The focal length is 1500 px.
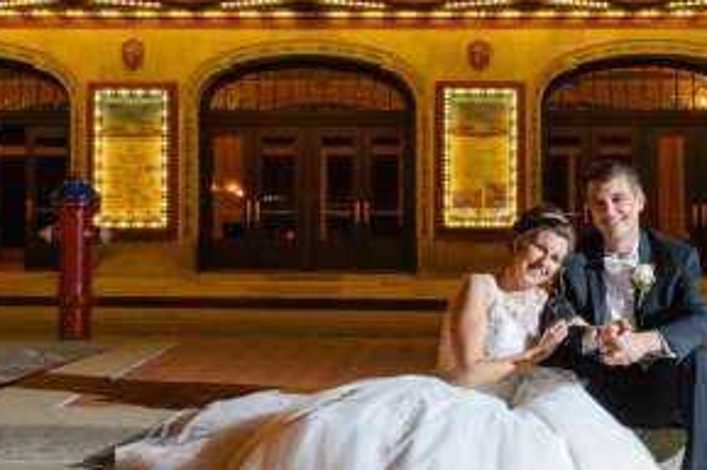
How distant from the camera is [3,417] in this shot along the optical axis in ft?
24.4

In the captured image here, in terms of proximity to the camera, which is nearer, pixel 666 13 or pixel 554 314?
pixel 554 314

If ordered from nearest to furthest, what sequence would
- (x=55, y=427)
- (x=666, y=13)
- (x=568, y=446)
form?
(x=568, y=446) < (x=55, y=427) < (x=666, y=13)

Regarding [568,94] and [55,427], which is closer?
[55,427]

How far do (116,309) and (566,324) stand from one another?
11.7 meters

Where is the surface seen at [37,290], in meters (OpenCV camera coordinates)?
(-4.18, 0.72, 19.94)

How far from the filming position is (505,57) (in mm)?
23579

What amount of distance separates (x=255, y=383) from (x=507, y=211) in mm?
15087

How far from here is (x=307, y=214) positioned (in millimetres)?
24502

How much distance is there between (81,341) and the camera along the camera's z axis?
11.0 meters

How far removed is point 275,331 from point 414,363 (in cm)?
410

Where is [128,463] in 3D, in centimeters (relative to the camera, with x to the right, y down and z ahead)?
(-97, 99, 654)

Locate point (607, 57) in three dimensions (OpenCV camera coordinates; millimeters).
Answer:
(4043, -2818, 23671)

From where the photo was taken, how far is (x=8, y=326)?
1386 cm

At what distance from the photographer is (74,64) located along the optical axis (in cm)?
2367

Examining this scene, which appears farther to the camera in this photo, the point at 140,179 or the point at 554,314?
the point at 140,179

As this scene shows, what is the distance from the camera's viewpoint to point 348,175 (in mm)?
24545

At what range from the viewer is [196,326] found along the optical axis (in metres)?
14.6

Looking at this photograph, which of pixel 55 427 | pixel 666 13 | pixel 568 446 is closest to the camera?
pixel 568 446

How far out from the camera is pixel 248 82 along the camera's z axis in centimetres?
2456

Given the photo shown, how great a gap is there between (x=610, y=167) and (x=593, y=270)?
0.47 m

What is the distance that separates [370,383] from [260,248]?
18552 mm

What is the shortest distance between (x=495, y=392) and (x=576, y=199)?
1822 centimetres
